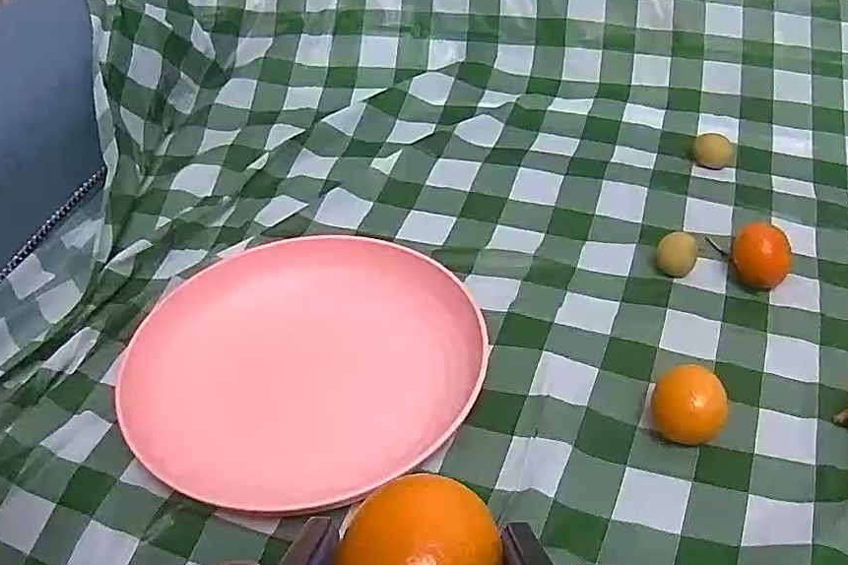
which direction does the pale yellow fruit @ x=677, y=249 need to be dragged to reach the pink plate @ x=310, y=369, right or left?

left

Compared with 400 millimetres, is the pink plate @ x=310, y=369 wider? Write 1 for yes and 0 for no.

0

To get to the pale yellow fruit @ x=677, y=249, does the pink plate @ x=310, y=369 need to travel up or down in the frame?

up

